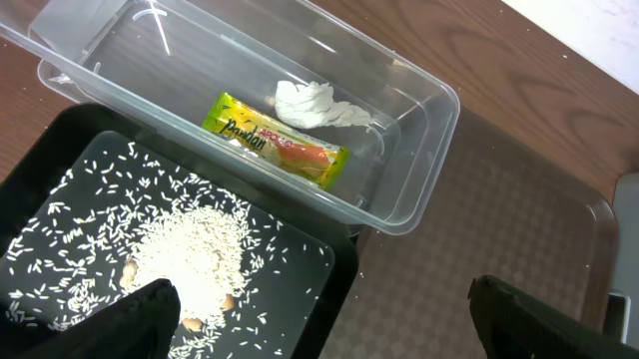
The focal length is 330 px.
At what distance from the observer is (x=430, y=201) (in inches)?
13.89

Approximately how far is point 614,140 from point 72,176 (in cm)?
63.9

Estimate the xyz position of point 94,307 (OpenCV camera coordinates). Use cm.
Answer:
(-18.6, 10.4, 26.1)

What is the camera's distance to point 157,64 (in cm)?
31.1

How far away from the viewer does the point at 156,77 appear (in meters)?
0.309

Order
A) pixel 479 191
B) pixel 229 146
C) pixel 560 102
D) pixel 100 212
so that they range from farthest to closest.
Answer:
pixel 560 102 → pixel 479 191 → pixel 100 212 → pixel 229 146

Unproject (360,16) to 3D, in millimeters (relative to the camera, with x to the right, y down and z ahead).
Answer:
(45, -193, 381)

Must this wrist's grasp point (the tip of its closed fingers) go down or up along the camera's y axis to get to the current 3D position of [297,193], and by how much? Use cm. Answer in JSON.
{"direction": "up", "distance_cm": 2.2}

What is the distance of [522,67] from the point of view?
426 mm

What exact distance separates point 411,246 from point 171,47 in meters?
0.316

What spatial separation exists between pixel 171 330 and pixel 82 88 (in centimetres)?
23.6

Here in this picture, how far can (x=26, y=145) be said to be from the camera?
0.894ft

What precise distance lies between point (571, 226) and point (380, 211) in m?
0.281

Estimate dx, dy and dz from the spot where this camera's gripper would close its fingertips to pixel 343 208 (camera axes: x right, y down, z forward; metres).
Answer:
(0.016, -0.013, 0.130)

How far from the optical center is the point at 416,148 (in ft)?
0.928

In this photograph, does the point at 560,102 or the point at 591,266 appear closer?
the point at 591,266

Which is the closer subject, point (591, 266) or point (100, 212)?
point (100, 212)

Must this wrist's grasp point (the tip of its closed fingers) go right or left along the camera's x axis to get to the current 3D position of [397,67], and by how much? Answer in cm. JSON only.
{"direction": "right", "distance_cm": 6.2}

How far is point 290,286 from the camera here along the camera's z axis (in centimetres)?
30.1

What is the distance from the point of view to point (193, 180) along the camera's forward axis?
11.71 inches

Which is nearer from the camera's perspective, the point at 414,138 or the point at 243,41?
the point at 414,138

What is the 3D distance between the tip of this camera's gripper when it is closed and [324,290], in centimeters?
22.3

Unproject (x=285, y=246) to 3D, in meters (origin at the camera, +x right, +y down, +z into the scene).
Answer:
(-0.035, 0.063, 0.306)

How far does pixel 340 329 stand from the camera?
304 mm

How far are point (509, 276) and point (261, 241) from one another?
277 millimetres

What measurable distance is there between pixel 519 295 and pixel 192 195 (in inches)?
10.80

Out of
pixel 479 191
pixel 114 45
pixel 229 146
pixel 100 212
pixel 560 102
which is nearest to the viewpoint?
pixel 229 146
